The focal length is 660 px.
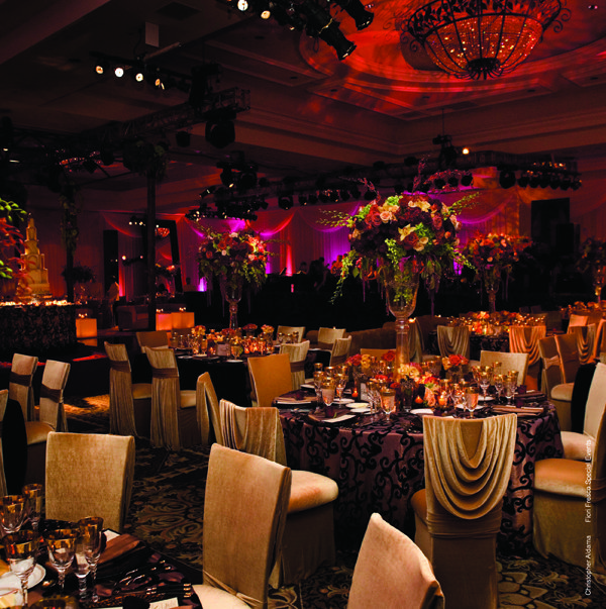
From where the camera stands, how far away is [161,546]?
3.75 metres

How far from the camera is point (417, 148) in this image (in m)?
12.7

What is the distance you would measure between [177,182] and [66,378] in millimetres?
14617

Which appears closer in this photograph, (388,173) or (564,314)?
(564,314)

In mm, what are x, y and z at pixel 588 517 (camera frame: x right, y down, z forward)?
(1402, 1047, 3232)

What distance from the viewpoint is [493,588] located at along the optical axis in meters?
2.87

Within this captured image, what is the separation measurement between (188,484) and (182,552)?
1180 mm

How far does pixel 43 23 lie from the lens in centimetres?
598

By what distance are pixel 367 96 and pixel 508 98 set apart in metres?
2.30

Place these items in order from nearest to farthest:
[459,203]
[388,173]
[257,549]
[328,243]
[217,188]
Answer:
[257,549] < [459,203] < [388,173] < [217,188] < [328,243]

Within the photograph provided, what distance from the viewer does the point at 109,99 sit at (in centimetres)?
906

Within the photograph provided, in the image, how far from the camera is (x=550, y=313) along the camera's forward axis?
9.49 m

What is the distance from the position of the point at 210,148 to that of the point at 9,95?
386cm

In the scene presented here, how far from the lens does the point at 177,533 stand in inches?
154

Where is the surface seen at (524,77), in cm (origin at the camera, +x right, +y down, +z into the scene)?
(324, -332, 962)

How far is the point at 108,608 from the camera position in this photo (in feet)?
5.26

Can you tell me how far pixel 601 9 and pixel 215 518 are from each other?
24.6 feet

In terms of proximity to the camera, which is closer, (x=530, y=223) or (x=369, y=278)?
(x=369, y=278)

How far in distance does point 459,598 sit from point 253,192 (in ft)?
45.1

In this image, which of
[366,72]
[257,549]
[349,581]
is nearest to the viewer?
[257,549]

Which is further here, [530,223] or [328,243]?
[328,243]

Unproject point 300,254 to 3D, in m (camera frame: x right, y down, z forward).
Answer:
(-0.08, -1.58, 20.53)

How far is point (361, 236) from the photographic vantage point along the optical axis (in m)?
3.97
